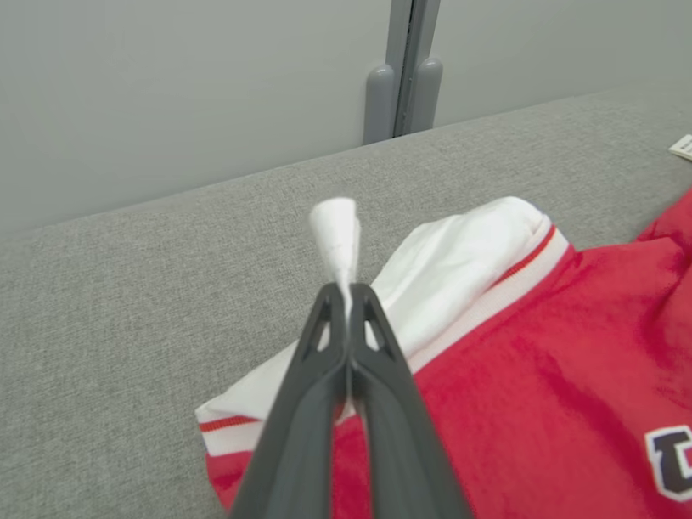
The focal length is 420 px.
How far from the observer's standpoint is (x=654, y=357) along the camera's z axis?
0.497 ft

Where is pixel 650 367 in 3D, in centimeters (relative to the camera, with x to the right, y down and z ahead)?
(11.4, 4.1, 14.8)

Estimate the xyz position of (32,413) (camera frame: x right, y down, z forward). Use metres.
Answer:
(-0.121, 0.060, 0.159)

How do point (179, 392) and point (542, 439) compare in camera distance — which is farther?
point (179, 392)

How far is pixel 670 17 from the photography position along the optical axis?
2.045ft

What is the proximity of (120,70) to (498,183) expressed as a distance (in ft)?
1.277

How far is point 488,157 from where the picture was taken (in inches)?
10.02

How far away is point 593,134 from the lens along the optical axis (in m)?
0.269

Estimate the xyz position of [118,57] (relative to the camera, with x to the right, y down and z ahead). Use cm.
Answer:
(-22.1, -19.7, 40.6)

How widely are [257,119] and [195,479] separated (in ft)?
1.483

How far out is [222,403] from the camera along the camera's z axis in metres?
0.146

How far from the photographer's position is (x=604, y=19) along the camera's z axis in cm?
58.4

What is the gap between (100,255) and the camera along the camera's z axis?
211 millimetres

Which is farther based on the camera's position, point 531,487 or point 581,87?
point 581,87

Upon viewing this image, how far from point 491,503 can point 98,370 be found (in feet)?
0.512

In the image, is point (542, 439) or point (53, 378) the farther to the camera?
point (53, 378)

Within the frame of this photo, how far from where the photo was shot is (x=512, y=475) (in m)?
0.133

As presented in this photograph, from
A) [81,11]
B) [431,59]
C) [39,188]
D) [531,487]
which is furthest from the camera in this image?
[431,59]

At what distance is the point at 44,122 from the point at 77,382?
0.379m

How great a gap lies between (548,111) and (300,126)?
0.334 metres

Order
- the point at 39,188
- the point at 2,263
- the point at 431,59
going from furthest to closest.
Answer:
the point at 431,59 → the point at 39,188 → the point at 2,263

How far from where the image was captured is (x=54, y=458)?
0.148 metres

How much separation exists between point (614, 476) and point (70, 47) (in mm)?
505
